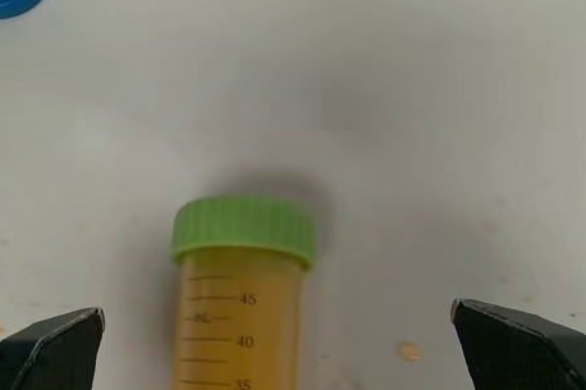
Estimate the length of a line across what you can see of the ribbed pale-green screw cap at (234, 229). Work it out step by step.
True size ≈ 3.4 cm
Edge pixels: (174, 226), (314, 233)
Size in pixels = sqrt((314 - 174)^2 + (233 - 226)^2) = 140 px
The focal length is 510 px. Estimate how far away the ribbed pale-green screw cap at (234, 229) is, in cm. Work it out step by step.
Depth = focal length * true size / size in pixels = 510 * 3.4 / 140 = 12.4 cm
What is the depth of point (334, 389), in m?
0.127
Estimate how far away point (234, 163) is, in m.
0.143
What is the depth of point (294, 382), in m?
0.121
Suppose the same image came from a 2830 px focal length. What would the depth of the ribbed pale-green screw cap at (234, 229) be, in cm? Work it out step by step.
Depth = focal length * true size / size in pixels = 2830 * 3.4 / 140 = 68.7 cm
